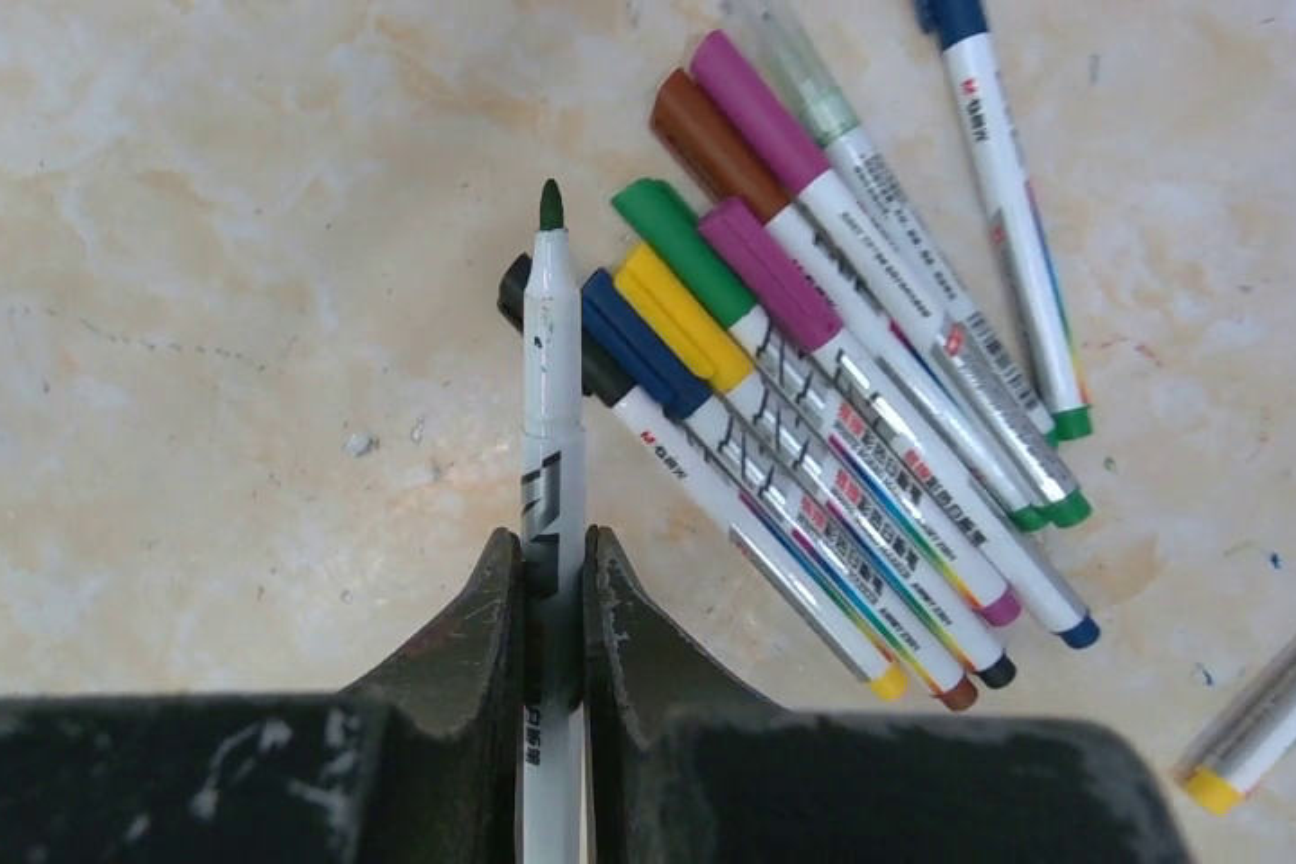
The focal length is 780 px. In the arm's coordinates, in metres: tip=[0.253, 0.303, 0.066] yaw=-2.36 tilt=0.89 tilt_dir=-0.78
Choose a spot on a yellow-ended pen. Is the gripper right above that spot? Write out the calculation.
Yellow-ended pen: pixel (1278, 720)
Spot straight below the gripper: (567, 521)
Error right in the picture ≈ 0.178 m
Error up in the picture ≈ -0.049 m
Picture right, in the arm's axes = (cos(yaw), sin(yaw)) = (cos(-2.36), sin(-2.36)) = (-0.710, -0.704)
Picture up, in the arm's axes = (-sin(yaw), cos(yaw)) = (0.704, -0.710)
Move = error right × picture right + error up × picture up = 0.178 × (-0.710, -0.704) + (-0.049) × (0.704, -0.710) = (-0.161, -0.091) m
New position = tip + move = (0.253, 0.303) + (-0.161, -0.091) = (0.092, 0.212) m
Distance to move = √((-0.161)² + (-0.091)²) = 0.185 m
Lined up (within 0.02 m)? 0.185 ≥ 0.02, so no
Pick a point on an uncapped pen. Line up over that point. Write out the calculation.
Uncapped pen: pixel (551, 396)
Spot straight below the gripper: (567, 521)
Error right in the picture ≈ -0.002 m
Error up in the picture ≈ 0.027 m
Picture right, in the arm's axes = (cos(yaw), sin(yaw)) = (cos(-2.36), sin(-2.36)) = (-0.710, -0.704)
Picture up, in the arm's axes = (-sin(yaw), cos(yaw)) = (0.704, -0.710)
Move = error right × picture right + error up × picture up = -0.002 × (-0.710, -0.704) + 0.027 × (0.704, -0.710) = (0.020, -0.018) m
New position = tip + move = (0.253, 0.303) + (0.020, -0.018) = (0.273, 0.285) m
Distance to move = √(0.020² + (-0.018)²) = 0.027 m
Lined up before moving (within 0.02 m)? 0.027 ≥ 0.02, so no
